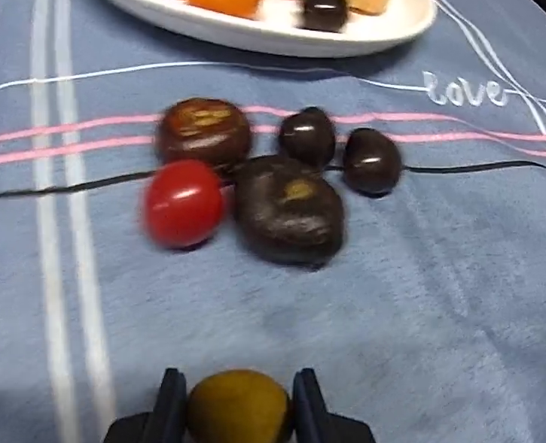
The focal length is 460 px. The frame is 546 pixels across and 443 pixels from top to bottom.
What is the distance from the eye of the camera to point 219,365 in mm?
151

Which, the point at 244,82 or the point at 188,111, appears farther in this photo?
the point at 244,82

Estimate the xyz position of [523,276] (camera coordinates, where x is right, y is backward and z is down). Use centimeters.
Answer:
(12.5, -20.4, 2.4)

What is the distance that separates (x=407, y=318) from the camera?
0.178m

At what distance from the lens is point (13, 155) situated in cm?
17.7

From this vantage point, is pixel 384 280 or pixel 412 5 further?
pixel 412 5

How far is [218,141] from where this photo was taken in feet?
0.590

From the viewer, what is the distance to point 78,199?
6.86 inches

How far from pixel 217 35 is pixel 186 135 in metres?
0.074

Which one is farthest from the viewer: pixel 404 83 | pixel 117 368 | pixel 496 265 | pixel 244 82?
pixel 404 83

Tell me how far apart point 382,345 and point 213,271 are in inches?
2.78

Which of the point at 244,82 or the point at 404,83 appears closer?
the point at 244,82

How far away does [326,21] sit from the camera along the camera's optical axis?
25.6 cm

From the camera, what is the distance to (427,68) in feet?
0.945

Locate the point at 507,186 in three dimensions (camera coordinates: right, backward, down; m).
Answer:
(0.132, -0.236, -0.022)

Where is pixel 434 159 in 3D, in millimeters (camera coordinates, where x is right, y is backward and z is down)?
(86, -235, -34)

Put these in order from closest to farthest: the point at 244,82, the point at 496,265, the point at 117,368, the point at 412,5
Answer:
the point at 117,368 < the point at 496,265 < the point at 244,82 < the point at 412,5

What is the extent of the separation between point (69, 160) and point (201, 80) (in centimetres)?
8.3

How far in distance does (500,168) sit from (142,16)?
21.4 centimetres

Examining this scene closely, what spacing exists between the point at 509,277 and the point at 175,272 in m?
0.155

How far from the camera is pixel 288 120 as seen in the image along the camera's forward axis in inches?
7.89

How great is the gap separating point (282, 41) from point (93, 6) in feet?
0.415

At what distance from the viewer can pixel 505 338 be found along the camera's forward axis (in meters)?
0.181
